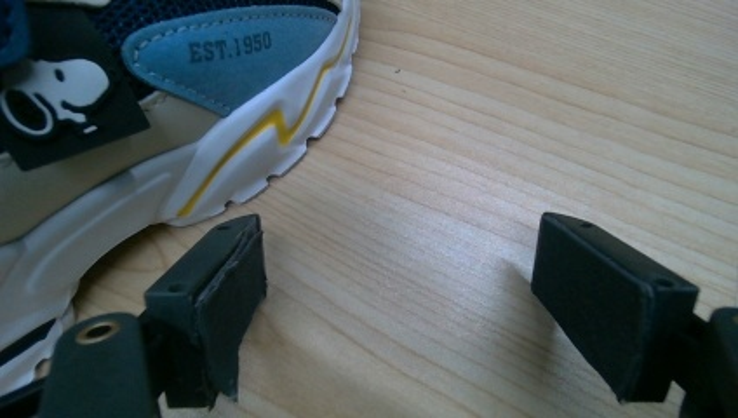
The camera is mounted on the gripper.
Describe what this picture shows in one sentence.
A blue and beige sneaker with a white sole and a cartoon dog patch sits on a light wooden surface, with the two dark fingers of a gripper in the foreground.
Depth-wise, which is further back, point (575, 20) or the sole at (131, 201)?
point (575, 20)
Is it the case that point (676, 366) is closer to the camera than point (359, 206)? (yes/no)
yes
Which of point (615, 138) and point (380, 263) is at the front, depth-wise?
point (380, 263)
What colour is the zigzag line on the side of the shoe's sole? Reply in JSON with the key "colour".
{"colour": "yellow"}
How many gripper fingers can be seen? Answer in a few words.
Two gripper fingers
